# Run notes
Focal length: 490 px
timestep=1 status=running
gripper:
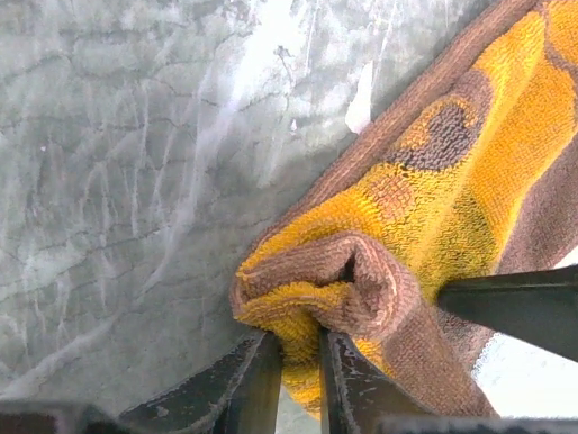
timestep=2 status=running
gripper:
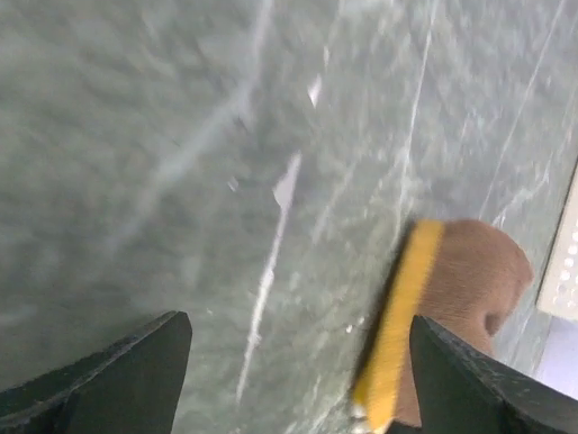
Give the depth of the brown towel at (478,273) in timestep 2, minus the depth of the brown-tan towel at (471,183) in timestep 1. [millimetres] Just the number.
78
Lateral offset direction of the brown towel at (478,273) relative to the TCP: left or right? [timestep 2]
right
